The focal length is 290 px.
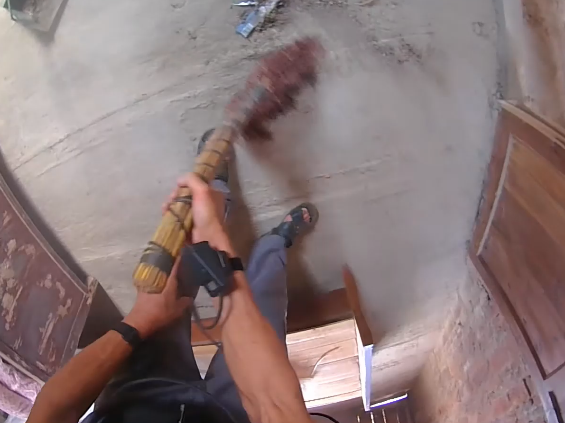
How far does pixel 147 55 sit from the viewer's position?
0.693 metres

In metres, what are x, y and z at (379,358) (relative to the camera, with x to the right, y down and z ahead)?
(0.805, 1.217, 2.093)

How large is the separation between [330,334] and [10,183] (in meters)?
1.499

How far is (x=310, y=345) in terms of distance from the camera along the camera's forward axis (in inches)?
46.93

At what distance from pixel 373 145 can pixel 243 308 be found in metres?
0.797

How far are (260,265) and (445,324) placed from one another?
5.691ft

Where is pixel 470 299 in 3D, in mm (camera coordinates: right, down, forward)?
(1118, 535, 1416)

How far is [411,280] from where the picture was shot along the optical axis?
58.29 inches

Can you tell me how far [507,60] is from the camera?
722 mm

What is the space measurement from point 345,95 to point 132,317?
2.709 ft

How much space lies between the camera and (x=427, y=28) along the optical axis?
0.705 meters

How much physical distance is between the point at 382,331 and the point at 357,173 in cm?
128.8

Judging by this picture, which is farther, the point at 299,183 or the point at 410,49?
the point at 299,183

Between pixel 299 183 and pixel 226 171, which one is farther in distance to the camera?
pixel 299 183

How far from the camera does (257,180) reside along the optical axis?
100.2 cm

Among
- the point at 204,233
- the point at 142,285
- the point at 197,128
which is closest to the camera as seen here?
the point at 142,285

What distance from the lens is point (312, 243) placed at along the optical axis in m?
1.201

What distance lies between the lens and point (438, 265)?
1429 millimetres

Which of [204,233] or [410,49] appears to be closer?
[204,233]

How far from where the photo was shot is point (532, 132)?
68.8 centimetres

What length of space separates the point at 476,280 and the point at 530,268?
53.7 cm

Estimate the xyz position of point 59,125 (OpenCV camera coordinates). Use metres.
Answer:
(-0.784, -0.292, 0.771)

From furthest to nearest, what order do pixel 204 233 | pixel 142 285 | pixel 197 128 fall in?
pixel 197 128
pixel 204 233
pixel 142 285
